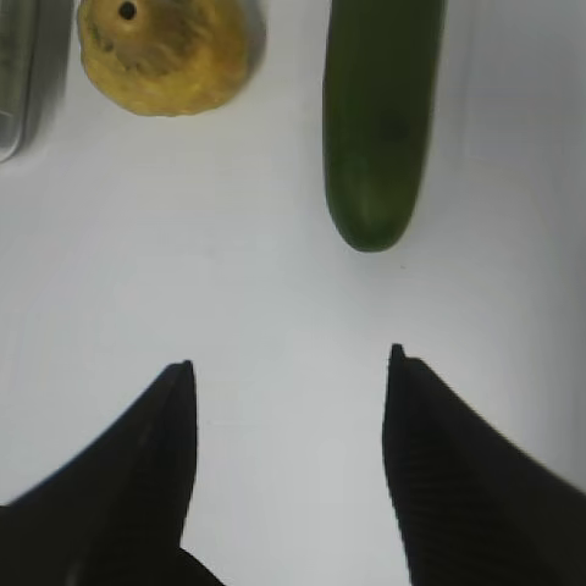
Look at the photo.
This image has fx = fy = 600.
Q1. Suppose the picture is rotated 180 degrees. Which side of the gripper would the cucumber then be on, left or right?
A1. left

Q2. If this shot were displayed mirrored, like a selfie preview, is the cucumber on the left or right of the yellow pear?
A2. left

Q3. Would shifting the gripper to the left, as the camera sees it, shrink its sideways misalignment with the yellow pear?
A3. yes

